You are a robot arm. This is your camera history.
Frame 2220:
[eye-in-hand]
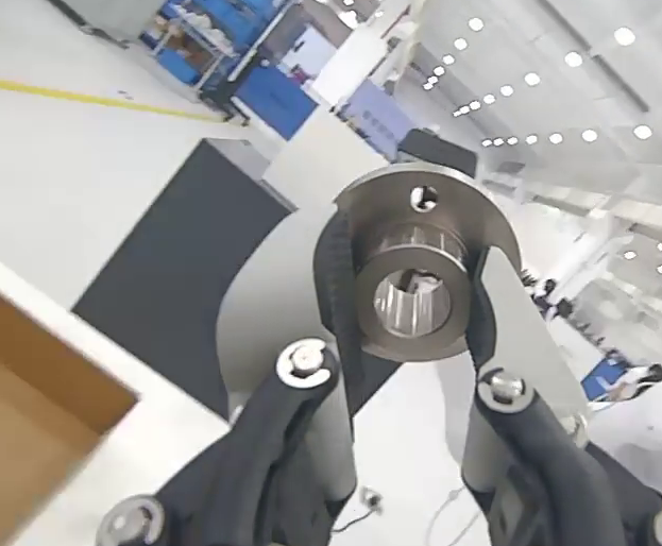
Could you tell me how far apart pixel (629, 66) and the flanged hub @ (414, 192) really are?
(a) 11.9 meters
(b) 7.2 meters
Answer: (b)
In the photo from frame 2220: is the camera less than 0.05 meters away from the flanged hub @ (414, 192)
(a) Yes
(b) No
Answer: (b)
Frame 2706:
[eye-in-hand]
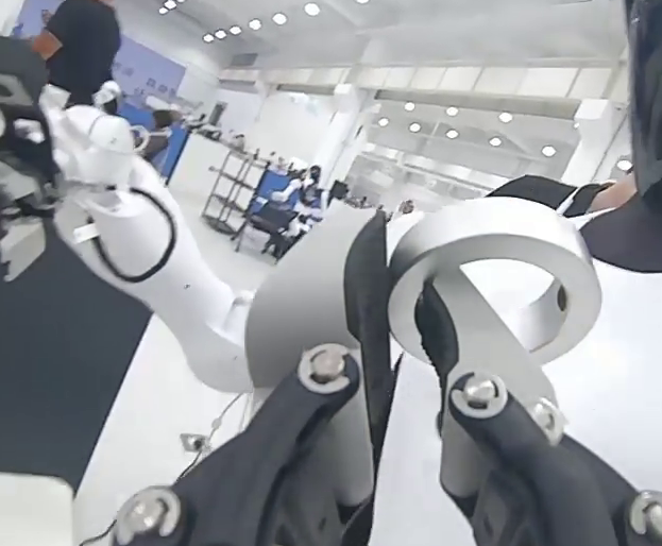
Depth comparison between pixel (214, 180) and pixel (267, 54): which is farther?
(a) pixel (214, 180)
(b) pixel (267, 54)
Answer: (b)
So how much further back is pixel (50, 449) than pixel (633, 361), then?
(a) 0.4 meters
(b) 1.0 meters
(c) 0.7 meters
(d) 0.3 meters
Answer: (b)
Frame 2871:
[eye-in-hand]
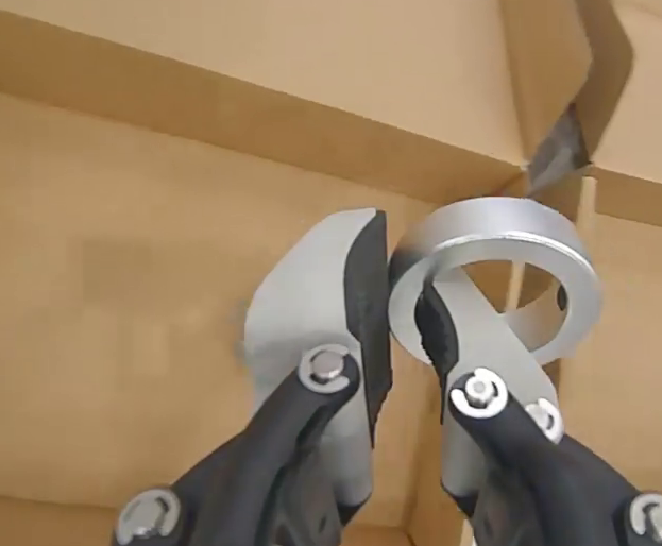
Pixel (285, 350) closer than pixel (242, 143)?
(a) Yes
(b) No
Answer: (a)
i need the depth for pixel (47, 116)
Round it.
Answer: 0.3 meters
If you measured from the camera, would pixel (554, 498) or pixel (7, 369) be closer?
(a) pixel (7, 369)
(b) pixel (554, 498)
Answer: (b)
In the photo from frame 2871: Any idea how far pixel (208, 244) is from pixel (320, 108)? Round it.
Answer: 0.1 meters
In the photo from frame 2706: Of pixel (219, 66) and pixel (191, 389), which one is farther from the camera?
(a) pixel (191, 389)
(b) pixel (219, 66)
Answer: (b)
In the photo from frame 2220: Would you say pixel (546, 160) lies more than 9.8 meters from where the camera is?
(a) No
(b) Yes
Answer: (a)
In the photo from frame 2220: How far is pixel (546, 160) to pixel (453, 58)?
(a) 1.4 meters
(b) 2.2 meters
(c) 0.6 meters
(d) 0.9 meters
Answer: (b)
